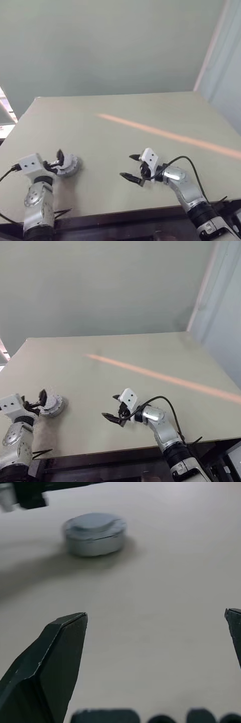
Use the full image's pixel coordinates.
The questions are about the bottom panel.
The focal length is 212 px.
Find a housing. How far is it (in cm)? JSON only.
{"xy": [95, 544], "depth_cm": 32.0}
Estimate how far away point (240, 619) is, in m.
0.091
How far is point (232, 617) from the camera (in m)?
0.099
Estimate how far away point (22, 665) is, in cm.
6.1
